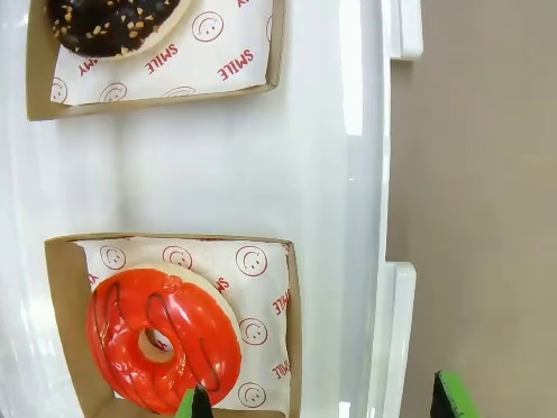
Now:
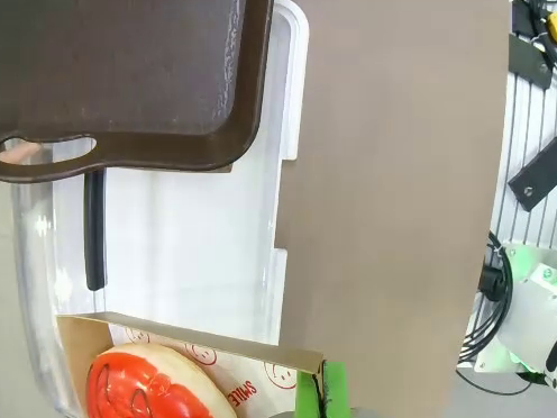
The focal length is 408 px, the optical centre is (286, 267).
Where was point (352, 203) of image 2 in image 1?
[529, 157]
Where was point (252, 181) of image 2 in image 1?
[324, 116]
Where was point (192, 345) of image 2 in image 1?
moved
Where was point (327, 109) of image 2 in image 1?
out of view
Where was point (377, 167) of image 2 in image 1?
out of view
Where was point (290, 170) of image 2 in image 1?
[403, 89]
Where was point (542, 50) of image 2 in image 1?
out of view
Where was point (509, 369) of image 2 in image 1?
out of view
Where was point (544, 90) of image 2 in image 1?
out of view
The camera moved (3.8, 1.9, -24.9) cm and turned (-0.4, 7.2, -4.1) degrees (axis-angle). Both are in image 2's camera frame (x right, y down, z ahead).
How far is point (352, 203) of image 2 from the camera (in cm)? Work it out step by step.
Match in image 1: (529, 157)
Lens distortion: too large to triangulate
Estimated depth ≈ 45.5 cm
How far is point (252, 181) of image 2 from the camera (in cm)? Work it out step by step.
Match in image 1: (324, 116)
Lens distortion: too large to triangulate
Estimated depth ≈ 44.6 cm
